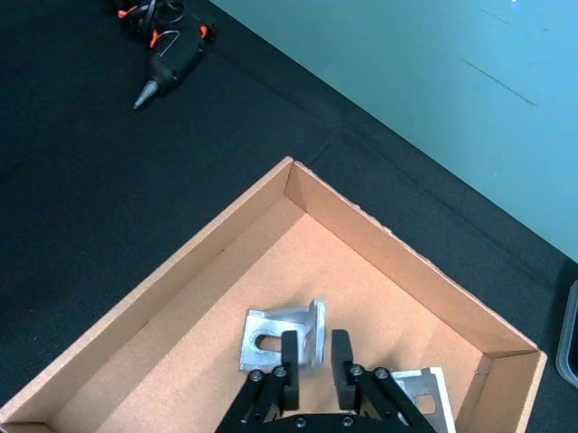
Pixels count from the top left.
Estimate depth: point (156, 135). (Unit: inches) Number only.
10.8
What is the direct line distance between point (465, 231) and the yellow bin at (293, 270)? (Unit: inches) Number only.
yellow bin not found
Could you estimate how far point (104, 280) is from the camera? (Unit: inches) Number only.
8.5
Kindly provide the distance between point (410, 332) and the angle iron at (262, 324). (Unit: inches) Number only.
4.0
